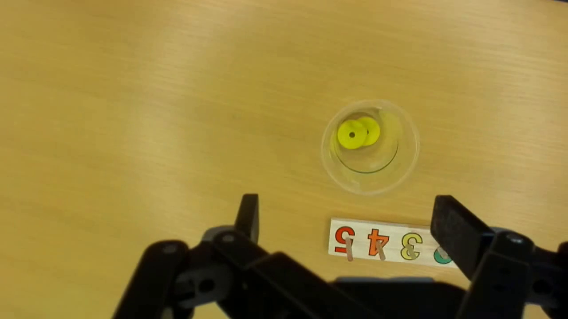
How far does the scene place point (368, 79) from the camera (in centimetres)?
41.0

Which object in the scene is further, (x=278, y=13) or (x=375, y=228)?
(x=375, y=228)

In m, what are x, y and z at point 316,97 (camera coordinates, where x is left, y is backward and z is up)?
(-0.040, -0.425, 0.084)

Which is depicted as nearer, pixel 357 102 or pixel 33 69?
pixel 357 102

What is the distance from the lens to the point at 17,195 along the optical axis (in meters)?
0.532

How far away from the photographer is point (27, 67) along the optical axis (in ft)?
1.551

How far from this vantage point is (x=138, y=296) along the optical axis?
8.7 centimetres

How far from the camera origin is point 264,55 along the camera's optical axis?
421 millimetres

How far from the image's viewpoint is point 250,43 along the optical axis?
0.420m

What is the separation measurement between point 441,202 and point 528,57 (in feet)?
1.114

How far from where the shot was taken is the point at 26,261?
1.855 ft

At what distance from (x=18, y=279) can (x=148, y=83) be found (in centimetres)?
44.4

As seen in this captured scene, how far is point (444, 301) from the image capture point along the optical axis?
0.088m

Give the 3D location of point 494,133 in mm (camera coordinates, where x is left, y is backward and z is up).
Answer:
(-260, -405, 36)

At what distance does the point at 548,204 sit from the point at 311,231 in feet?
1.014

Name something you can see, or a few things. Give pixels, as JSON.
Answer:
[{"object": "clear cup", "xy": [381, 160]}]

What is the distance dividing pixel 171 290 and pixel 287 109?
36.2 cm

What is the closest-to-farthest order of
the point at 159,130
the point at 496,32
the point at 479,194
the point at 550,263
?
1. the point at 550,263
2. the point at 496,32
3. the point at 479,194
4. the point at 159,130
